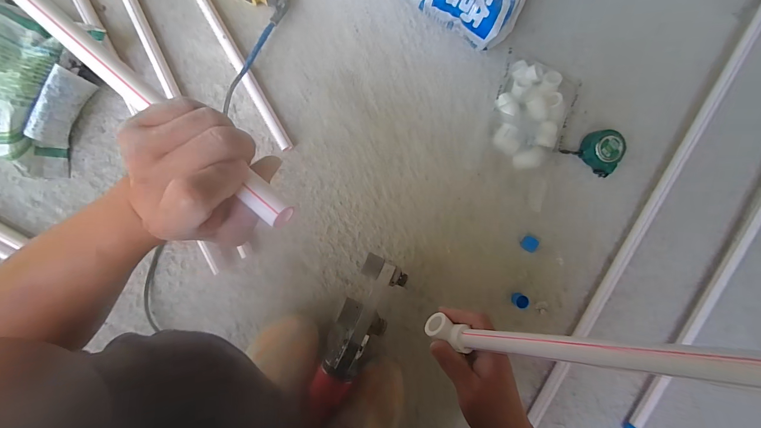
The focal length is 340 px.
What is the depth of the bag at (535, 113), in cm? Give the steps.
Endpoints: (547, 66), (513, 166)
True size ~ 17.8 cm
Size in pixels = sqrt((547 - 513)**2 + (166 - 66)**2) = 106 px
Distance = focal length * true size / size in pixels = 340 * 17.8 / 106 = 57.1 cm
